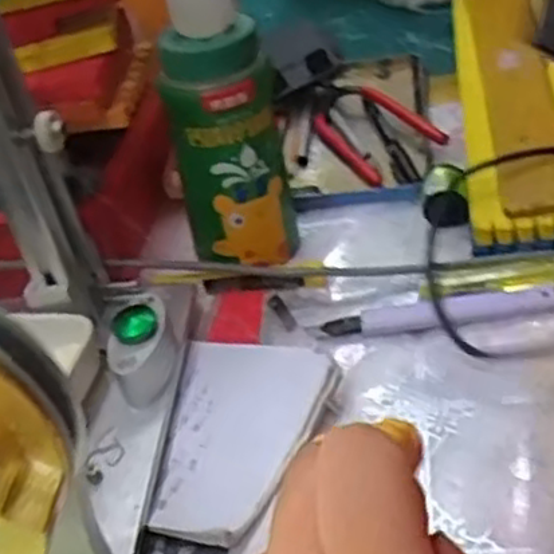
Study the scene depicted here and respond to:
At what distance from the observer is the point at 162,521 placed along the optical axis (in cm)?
39.4

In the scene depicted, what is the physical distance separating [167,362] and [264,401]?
0.195ft

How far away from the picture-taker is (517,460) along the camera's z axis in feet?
1.307

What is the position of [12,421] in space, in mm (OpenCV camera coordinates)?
(-76, 42, 254)

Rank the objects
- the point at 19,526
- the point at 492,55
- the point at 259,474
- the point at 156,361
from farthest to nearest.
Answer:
the point at 492,55 > the point at 156,361 > the point at 259,474 > the point at 19,526

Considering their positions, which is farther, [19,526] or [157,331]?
[157,331]

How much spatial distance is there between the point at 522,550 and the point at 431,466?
0.058m

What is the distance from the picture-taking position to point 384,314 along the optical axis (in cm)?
48.1

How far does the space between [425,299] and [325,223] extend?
0.112m

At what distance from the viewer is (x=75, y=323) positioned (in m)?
0.455

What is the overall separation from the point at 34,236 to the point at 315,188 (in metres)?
0.218

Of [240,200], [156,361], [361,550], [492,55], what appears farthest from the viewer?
[492,55]

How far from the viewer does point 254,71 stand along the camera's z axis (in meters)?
0.473

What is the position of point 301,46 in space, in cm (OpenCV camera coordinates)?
(2.1, -19.4, 72.6)

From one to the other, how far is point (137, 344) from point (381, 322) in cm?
13.3

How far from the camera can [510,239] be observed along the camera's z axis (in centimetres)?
49.6

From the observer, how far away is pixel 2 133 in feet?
1.332

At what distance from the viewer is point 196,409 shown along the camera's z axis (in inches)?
17.60

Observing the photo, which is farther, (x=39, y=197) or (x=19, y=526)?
(x=39, y=197)

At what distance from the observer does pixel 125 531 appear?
38.3 centimetres

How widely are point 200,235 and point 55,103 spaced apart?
0.120m

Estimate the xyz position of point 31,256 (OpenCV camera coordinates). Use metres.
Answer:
(-0.128, -0.010, 0.451)

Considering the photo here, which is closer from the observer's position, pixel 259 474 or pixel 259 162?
pixel 259 474
